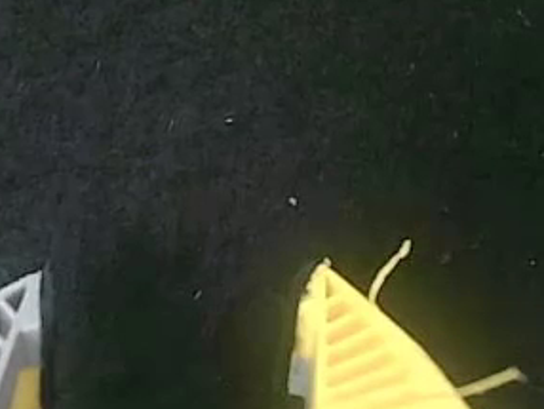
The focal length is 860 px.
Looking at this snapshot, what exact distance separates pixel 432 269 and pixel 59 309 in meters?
0.07

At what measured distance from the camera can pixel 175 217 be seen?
0.15 meters

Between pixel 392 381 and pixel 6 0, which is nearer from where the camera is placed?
pixel 392 381

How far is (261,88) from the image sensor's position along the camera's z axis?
16.3 centimetres

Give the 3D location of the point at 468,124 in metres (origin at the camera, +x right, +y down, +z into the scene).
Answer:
(0.037, -0.015, 0.171)

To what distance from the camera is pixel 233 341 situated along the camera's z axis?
152mm

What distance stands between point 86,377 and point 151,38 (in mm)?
63

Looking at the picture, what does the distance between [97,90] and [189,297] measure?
1.63 inches

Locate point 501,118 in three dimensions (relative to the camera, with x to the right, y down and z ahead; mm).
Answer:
(43, -16, 173)

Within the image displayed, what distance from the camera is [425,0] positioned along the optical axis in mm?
175

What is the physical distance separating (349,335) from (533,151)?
0.235ft

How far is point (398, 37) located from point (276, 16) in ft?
0.08

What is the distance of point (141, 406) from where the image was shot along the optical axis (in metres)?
0.15

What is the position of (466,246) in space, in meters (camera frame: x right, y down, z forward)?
(0.035, 0.008, 0.166)

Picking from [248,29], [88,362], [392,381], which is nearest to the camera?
[392,381]

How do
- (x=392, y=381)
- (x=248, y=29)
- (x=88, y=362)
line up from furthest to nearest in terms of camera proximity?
(x=248, y=29), (x=88, y=362), (x=392, y=381)

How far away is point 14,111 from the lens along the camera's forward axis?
152 millimetres

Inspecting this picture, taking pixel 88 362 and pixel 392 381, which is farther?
pixel 88 362

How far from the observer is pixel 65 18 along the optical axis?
15.8 cm

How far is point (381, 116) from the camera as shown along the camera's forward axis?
168 mm

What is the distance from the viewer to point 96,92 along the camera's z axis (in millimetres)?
156

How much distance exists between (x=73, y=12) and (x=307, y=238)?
2.38 inches
